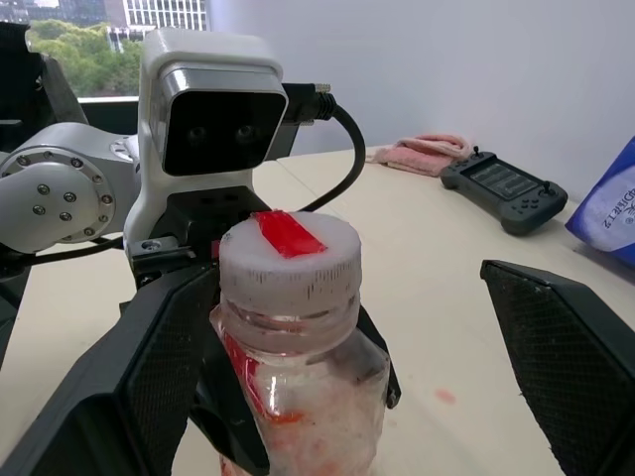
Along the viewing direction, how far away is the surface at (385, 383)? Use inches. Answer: Close to 4.8 in.
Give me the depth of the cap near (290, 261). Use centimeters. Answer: It's 9.8 cm away.
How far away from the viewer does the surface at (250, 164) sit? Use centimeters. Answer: I'd estimate 15.8 cm.
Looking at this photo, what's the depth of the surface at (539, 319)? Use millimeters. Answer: Depth: 78 mm.
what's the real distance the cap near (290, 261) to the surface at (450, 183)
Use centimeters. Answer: The distance is about 62.0 cm.
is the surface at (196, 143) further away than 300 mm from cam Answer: No
